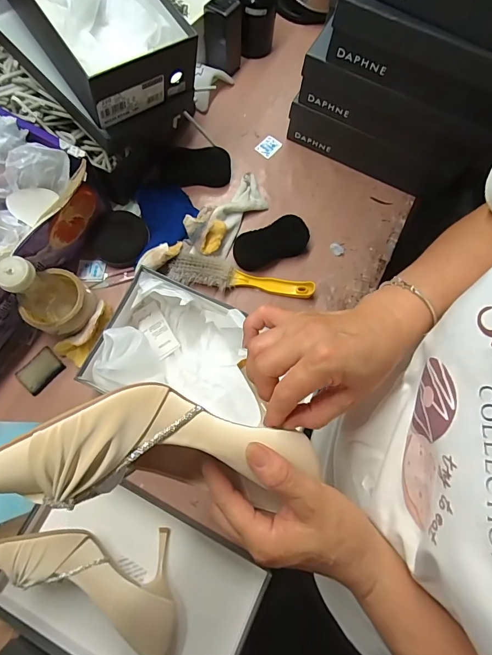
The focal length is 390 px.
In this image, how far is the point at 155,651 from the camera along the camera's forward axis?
471 mm

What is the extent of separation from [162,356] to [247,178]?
343 millimetres

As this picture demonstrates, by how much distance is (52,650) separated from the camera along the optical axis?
49.1 cm

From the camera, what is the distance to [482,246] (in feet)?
1.083

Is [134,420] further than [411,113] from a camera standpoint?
No

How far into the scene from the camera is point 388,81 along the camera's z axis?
49.8 centimetres

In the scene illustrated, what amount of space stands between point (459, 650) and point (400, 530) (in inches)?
2.58

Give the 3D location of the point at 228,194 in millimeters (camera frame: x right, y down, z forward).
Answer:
(-33, -246, 676)

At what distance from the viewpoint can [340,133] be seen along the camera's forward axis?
623 millimetres

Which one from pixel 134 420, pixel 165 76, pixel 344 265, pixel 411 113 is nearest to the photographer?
pixel 134 420

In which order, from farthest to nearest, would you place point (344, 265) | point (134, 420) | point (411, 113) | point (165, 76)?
point (344, 265), point (411, 113), point (165, 76), point (134, 420)

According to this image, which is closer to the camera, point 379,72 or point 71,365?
point 379,72

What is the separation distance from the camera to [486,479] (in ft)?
0.742

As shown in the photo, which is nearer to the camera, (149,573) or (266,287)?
(149,573)

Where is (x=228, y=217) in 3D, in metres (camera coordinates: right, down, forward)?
(-0.030, -0.192, 0.637)

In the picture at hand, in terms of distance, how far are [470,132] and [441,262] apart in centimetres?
32.2

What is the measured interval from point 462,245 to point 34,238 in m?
0.500

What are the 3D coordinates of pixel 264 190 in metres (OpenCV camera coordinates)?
(0.034, -0.253, 0.672)

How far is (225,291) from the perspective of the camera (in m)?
0.624

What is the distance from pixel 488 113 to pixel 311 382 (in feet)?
1.514

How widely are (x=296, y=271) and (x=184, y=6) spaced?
0.517 metres

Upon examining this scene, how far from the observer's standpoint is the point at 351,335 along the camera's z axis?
0.945ft

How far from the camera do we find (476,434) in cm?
23.5
